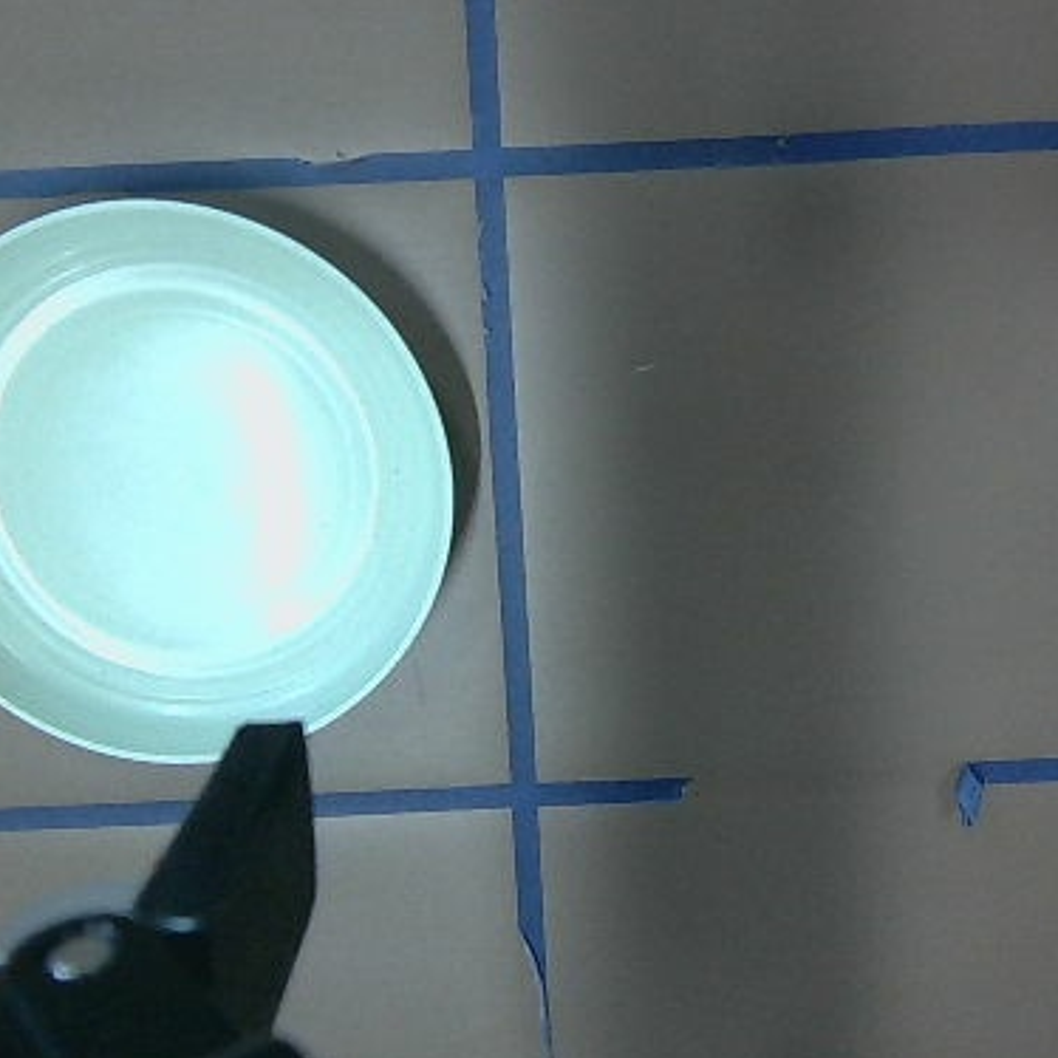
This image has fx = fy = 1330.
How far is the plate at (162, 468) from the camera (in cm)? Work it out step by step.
Real size ~ 20.0 cm
Opposite edges: (161, 202), (161, 759)
Size in pixels = 759 - 202 = 557 px
Distance = focal length * real size / size in pixels = 1330 * 20.0 / 557 = 47.8 cm
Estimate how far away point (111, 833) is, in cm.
51.0
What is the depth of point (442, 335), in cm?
46.6
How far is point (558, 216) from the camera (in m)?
0.46
